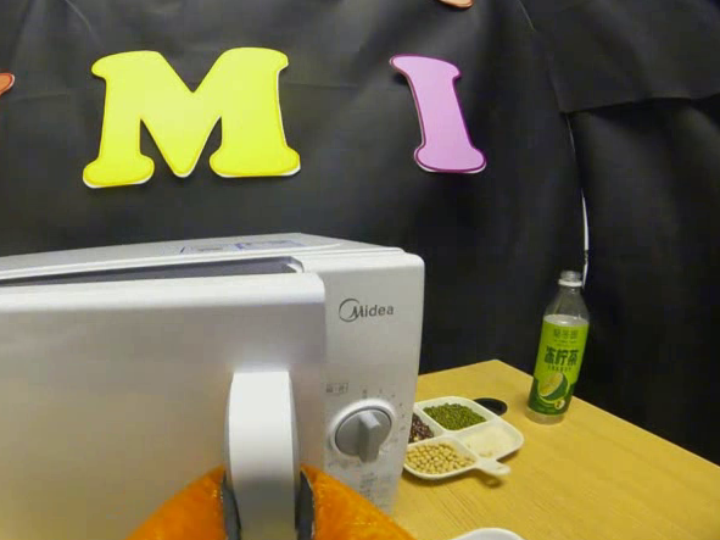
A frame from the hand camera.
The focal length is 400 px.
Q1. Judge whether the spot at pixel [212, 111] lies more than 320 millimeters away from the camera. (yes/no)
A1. yes

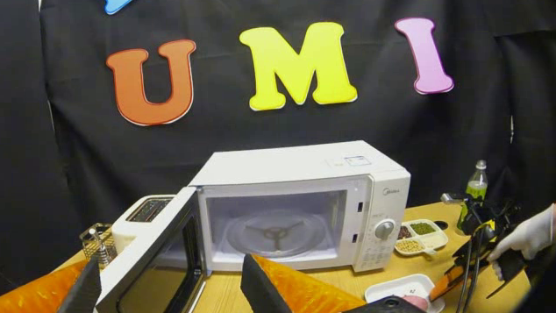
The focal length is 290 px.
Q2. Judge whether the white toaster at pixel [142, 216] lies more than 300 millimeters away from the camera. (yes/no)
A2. yes

